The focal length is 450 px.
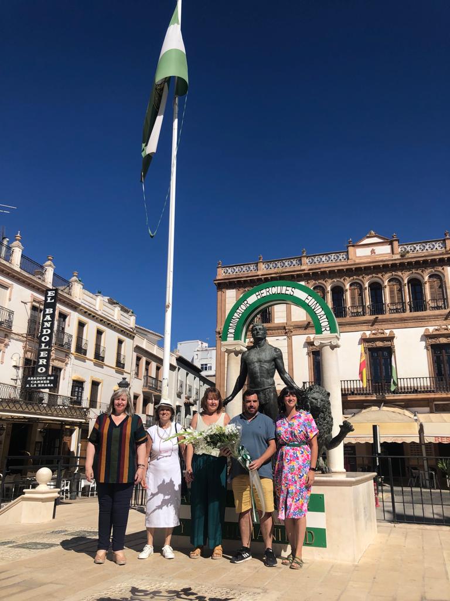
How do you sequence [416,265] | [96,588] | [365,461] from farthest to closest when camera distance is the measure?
1. [416,265]
2. [365,461]
3. [96,588]

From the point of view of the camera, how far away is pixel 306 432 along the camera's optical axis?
4508 millimetres

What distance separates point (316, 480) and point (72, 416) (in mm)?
21807

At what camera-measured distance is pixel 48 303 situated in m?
23.7

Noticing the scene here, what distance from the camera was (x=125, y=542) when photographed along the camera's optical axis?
561 centimetres

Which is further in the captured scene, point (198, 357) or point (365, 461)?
point (198, 357)

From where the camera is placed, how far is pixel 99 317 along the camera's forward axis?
2973 centimetres

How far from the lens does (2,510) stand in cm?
746

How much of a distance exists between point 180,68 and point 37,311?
59.0 ft

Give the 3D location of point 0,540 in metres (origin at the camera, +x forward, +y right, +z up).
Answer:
(5.64, -2.79, -2.99)

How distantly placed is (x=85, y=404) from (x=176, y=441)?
24.4 m

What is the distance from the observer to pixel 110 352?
102 ft

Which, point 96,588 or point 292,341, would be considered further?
point 292,341

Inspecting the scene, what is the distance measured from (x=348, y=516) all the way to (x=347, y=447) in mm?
20698

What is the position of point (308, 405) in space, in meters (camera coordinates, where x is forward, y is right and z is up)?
(5.87, 1.08, -1.36)

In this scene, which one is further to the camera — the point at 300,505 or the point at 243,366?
the point at 243,366

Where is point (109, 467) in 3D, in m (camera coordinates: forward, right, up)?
(4.45, -1.14, -1.64)

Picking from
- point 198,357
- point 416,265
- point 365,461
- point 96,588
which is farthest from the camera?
point 198,357

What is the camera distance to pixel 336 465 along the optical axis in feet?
24.3

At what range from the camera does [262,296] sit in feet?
29.7

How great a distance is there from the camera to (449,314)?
25.3m

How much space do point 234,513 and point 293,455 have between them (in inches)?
48.1

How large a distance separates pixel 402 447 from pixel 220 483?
853 inches
